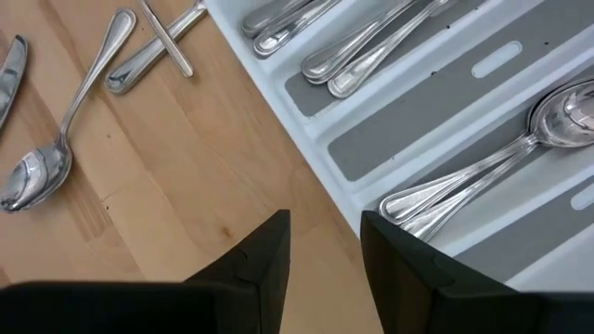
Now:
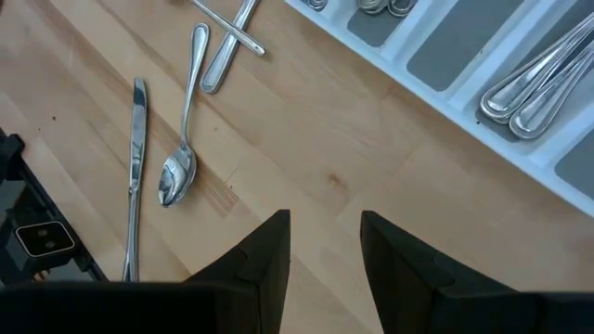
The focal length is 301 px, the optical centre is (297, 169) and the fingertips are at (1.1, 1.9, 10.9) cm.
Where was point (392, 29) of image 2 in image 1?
[325, 104]
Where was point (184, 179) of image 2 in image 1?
[45, 185]
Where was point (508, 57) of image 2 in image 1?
[410, 173]
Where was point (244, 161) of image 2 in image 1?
[132, 184]
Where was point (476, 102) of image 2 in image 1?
[377, 203]
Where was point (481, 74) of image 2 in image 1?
[389, 181]
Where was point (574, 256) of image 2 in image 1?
out of view
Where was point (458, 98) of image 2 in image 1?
[364, 195]
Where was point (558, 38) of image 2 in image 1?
[449, 173]
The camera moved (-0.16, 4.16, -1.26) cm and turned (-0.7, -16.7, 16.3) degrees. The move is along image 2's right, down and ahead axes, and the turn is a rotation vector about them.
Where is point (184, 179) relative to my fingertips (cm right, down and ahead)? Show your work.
Same point in image 1: (45, 185)
Lens distortion: small
With the camera's turn undone = (45, 185) rotated by (0.7, 16.7, -16.3) degrees = (178, 227)
Shift in y = 227 - 179 = 48 px
Pixels from centre = 227 - 169 = 58 px
Depth = (focal length * move down - pixels from centre * move ahead) / shift = (301 * 4.16 - 58 * (-1.26)) / 48 = (1252.16 - (-73.08)) / 48 = 1325.24 / 48 = 27.6 cm
Right of the camera = (x - centre x) * depth / focal length = (184 - 297) * 27.6 / 301 = -10.4 cm
Down from the camera = (y - centre y) * depth / focal length = (179 - 169) * 27.6 / 301 = 0.9 cm
From the fingertips = (right, down, depth) - fingertips = (-10.4, 0.9, 27.6) - (1.1, 1.9, 10.9) = (-11.5, -1.0, 16.7) cm
Is that point where the fingertips would close? no
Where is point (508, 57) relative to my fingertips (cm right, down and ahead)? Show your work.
Same point in image 1: (410, 173)
Lens distortion: small
With the camera's turn undone = (410, 173) rotated by (0.7, 16.7, -16.3) degrees = (520, 118)
Shift in y = 118 - 57 = 61 px
Pixels from centre = 118 - 169 = -51 px
Depth = (focal length * move down - pixels from centre * move ahead) / shift = (301 * 4.16 - (-51) * (-1.26)) / 61 = (1252.16 - 64.26) / 61 = 1187.9 / 61 = 19.5 cm
Right of the camera ≈ 13.8 cm
Down from the camera ≈ -7.4 cm
From the fingertips = (right, down, depth) - fingertips = (13.8, -7.4, 19.5) - (1.1, 1.9, 10.9) = (12.7, -9.3, 8.6) cm
Is that point where the fingertips would close? no
